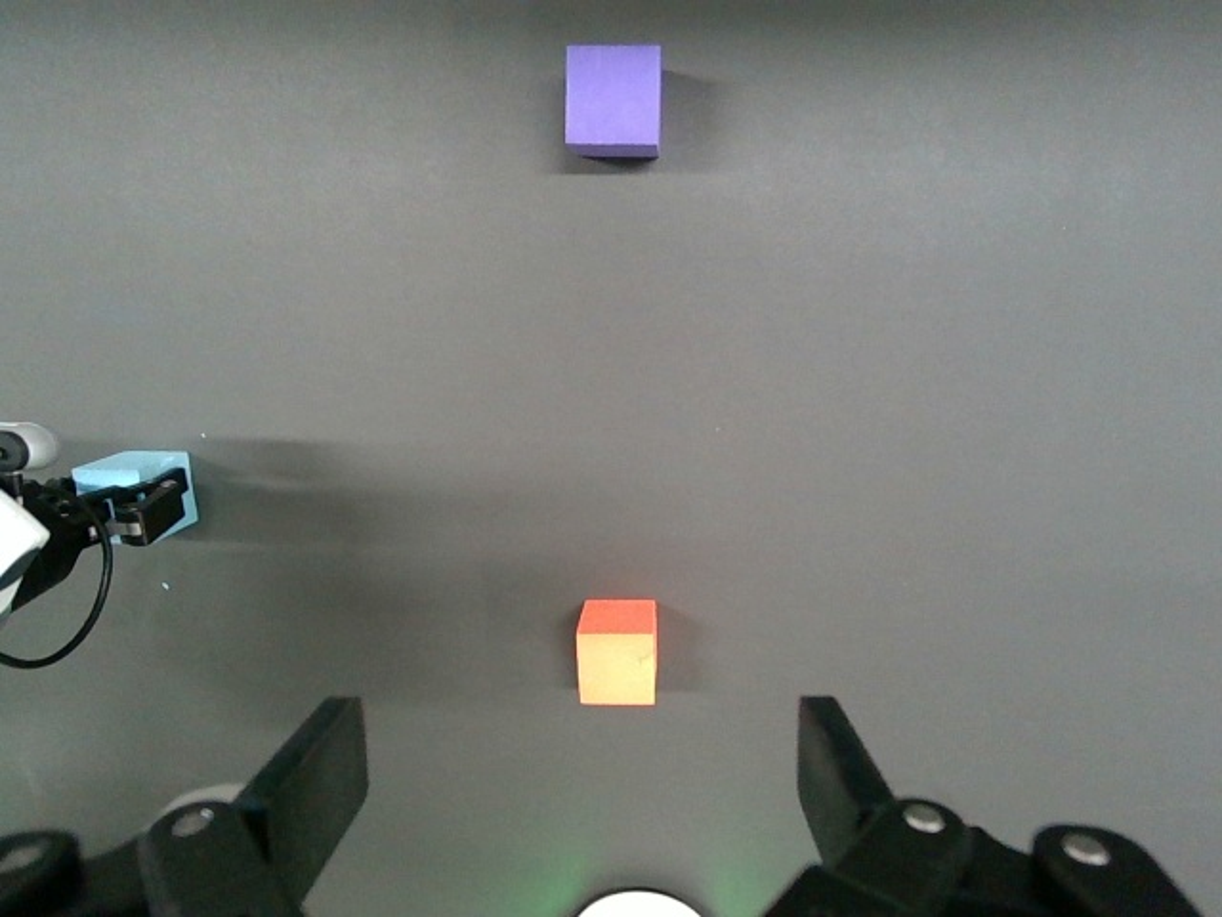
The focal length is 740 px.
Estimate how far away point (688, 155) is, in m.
0.532
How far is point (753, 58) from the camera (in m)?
0.513
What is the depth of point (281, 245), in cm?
57.0
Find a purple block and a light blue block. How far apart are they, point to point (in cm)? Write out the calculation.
Purple block: pixel (613, 86), depth ~ 47.5 cm
Light blue block: pixel (125, 469), depth ~ 57.5 cm
Difference in the image plane ~ 45.7 cm
Depth difference = 57.5 - 47.5 = 10.0 cm
Distance = sqrt(difference in the image plane**2 + depth difference**2) = sqrt(45.7**2 + 10.0**2) = 46.8 cm
